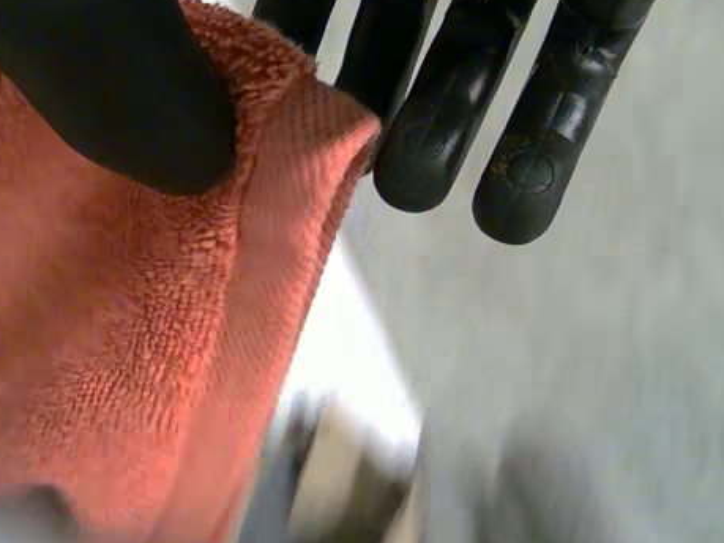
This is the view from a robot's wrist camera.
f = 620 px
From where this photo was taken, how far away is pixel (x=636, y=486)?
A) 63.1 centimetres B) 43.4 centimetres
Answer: A
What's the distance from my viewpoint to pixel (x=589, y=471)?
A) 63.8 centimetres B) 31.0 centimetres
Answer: A
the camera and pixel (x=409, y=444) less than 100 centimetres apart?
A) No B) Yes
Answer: B
